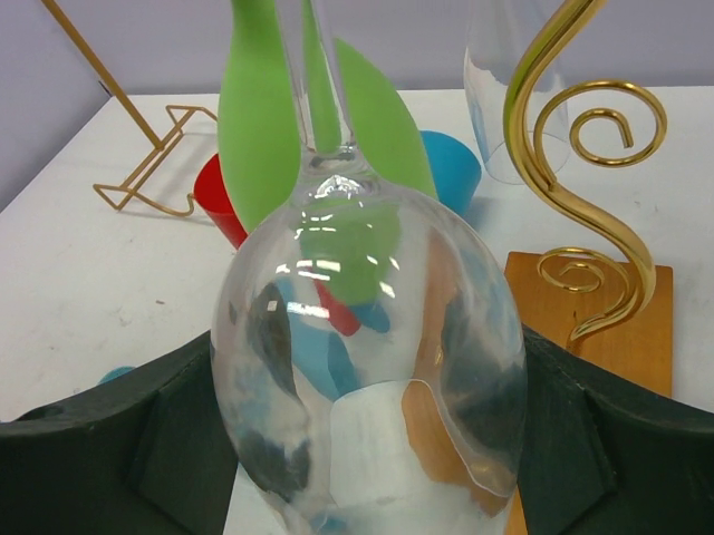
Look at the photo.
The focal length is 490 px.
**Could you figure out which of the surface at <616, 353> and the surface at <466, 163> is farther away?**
the surface at <466, 163>

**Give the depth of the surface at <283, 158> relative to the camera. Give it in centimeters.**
~15.5 centimeters

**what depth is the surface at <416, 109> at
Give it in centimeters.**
~58.2 centimeters

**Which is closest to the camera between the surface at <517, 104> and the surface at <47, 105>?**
the surface at <517, 104>

